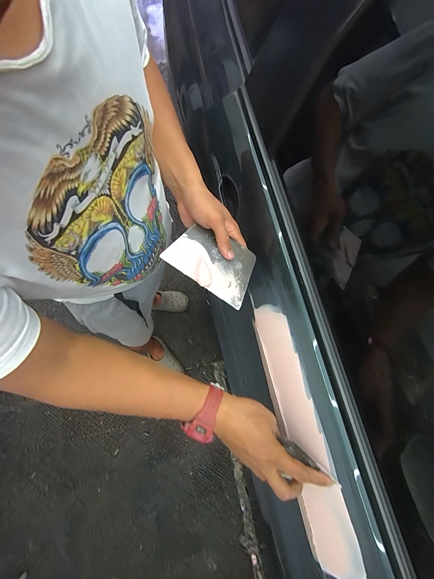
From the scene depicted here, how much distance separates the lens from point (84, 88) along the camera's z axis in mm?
205

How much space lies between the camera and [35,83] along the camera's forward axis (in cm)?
17.2

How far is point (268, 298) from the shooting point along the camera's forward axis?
433 millimetres

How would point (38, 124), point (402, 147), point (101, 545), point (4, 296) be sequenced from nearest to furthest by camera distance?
point (38, 124) < point (4, 296) < point (402, 147) < point (101, 545)

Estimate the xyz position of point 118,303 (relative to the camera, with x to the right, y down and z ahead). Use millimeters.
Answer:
(-240, 34, 596)

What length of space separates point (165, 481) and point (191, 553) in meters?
0.308

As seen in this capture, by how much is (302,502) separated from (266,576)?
48.38 inches

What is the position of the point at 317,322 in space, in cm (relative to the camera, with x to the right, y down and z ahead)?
(15.4, 5.1, 37.6)

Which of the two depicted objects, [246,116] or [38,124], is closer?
[38,124]

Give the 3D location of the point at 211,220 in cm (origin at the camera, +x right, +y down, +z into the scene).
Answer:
(-0.8, -10.5, 37.4)

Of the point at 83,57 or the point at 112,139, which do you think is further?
the point at 112,139

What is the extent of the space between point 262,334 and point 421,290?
13.63 inches

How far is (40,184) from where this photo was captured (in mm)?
205

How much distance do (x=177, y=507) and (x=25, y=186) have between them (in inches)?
59.14

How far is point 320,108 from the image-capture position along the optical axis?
1.548 feet

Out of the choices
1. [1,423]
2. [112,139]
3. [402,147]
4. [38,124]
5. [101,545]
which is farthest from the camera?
[1,423]

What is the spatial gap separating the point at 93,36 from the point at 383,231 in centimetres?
51.7

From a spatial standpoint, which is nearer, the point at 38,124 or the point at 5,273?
the point at 38,124

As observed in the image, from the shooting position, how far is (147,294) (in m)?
0.685

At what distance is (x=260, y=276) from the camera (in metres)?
0.449

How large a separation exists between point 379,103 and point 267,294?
39.6 cm

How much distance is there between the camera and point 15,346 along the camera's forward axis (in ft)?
0.766

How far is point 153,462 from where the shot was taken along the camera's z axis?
1.239m
